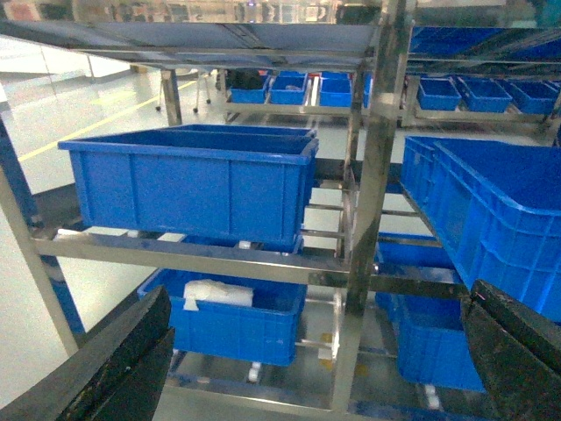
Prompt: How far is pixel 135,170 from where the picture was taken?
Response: 665 millimeters.

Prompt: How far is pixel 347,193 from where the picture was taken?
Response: 1215 millimeters.

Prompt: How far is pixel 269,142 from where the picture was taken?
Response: 943 millimeters.

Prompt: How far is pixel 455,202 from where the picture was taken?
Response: 642 millimeters.

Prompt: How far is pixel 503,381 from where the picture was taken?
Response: 84 millimeters.

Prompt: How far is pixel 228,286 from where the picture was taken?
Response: 918 millimeters.

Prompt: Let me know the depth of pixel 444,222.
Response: 696 millimeters.

